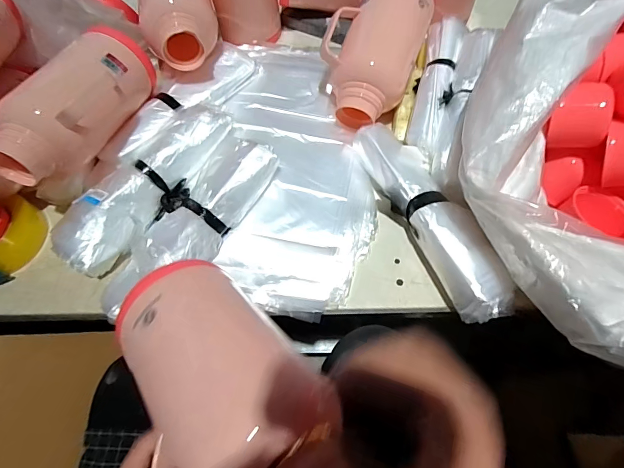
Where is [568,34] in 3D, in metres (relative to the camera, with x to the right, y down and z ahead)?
(0.296, -0.231, 0.415)

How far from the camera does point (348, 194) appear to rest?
1.793 feet

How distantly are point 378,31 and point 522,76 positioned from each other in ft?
0.81

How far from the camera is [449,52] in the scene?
0.62m

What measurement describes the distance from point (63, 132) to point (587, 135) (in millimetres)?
645

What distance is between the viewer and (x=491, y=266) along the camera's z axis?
1.490ft

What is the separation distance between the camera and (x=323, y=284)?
51.5 centimetres

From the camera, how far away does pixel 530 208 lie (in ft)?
1.30

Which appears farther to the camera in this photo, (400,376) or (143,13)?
(143,13)

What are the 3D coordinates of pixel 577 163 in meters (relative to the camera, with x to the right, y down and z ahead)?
(0.344, -0.094, 0.478)

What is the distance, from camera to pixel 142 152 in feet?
1.77

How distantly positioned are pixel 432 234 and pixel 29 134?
20.82 inches

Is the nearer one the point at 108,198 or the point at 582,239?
the point at 582,239

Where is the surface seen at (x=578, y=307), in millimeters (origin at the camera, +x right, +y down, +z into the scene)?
(250, 68, 355)

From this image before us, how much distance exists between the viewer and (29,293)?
0.53 meters

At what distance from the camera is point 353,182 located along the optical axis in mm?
559

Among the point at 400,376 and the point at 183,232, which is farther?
the point at 183,232

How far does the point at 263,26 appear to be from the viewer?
68.9cm

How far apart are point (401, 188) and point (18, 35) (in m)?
0.60

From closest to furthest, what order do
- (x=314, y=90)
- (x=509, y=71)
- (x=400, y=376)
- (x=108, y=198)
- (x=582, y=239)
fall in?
1. (x=400, y=376)
2. (x=582, y=239)
3. (x=509, y=71)
4. (x=108, y=198)
5. (x=314, y=90)

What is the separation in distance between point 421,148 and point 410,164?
0.04 m

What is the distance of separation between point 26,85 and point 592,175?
732mm

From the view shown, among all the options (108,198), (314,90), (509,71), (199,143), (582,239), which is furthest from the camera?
(314,90)
